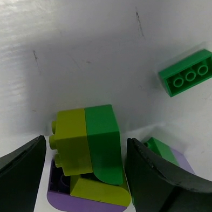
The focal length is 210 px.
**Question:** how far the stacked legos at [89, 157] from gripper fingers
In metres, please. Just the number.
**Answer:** 0.022

